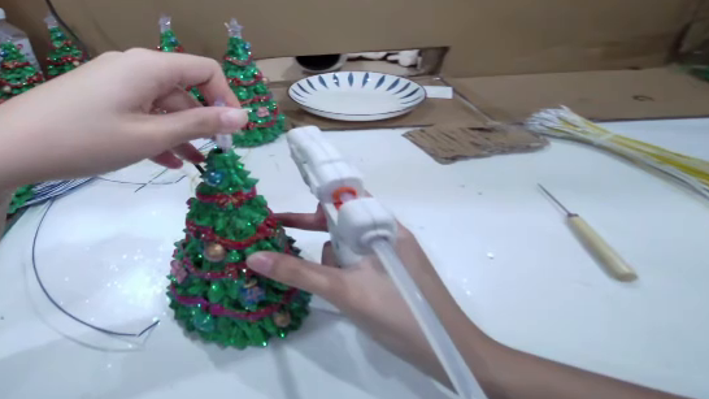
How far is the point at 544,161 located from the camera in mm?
503

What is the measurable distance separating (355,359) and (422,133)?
1.103 feet

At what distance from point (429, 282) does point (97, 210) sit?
305mm

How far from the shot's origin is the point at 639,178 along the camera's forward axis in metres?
0.488

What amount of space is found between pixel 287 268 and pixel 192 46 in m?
0.519

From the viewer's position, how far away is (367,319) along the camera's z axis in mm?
246

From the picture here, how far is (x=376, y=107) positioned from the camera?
0.583 metres

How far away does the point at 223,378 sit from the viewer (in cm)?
28.2

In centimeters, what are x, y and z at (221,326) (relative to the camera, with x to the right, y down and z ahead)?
(-8.5, 10.6, 28.5)

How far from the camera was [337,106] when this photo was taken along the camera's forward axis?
57.9 cm

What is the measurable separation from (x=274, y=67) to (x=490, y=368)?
644 millimetres

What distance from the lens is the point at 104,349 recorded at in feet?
0.913

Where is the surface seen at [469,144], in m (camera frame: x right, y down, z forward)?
(0.122, -0.083, 0.515)

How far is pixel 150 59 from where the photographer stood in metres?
0.139

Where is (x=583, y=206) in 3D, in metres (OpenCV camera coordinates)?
(0.182, -0.001, 0.447)

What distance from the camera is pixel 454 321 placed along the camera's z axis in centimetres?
25.8
